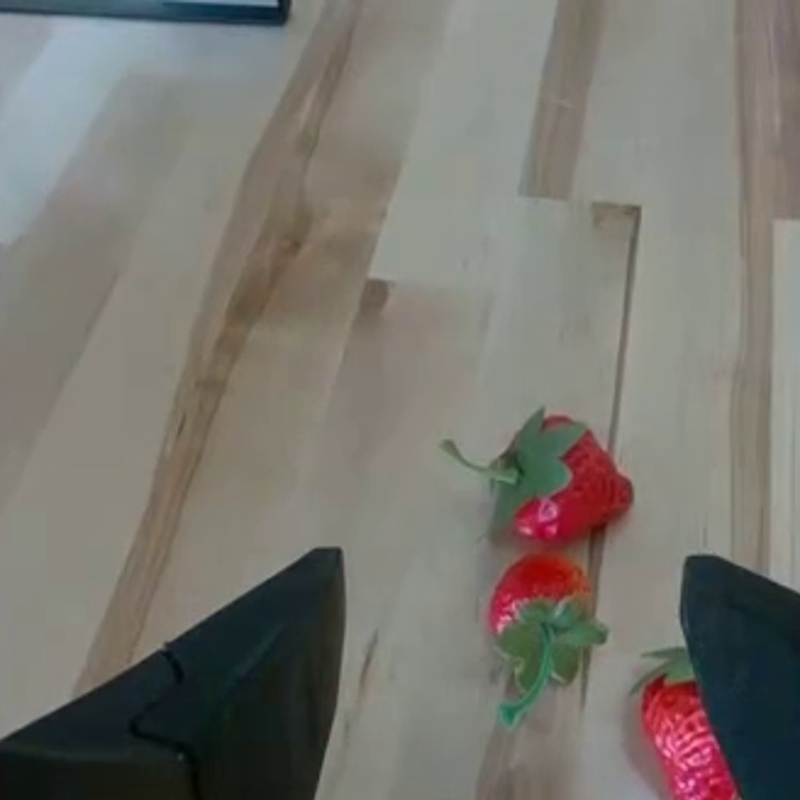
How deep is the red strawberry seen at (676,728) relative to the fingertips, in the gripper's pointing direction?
3.9 centimetres
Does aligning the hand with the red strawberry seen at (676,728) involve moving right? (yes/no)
yes
